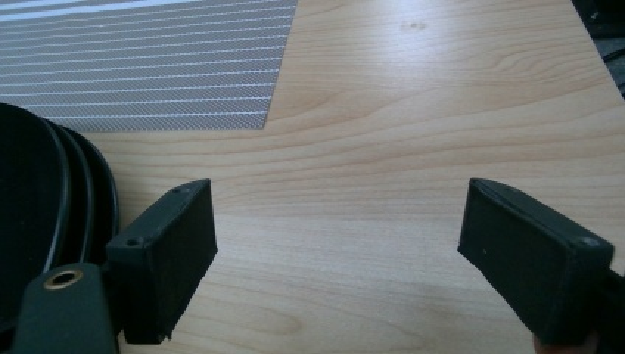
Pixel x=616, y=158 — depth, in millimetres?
145 millimetres.

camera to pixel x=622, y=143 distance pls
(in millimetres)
148 millimetres.

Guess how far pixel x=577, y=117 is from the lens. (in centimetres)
16.0 centimetres.

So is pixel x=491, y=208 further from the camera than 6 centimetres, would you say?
Yes.

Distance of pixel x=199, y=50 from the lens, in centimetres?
24.7 centimetres.

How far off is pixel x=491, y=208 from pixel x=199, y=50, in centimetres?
23.6 centimetres.

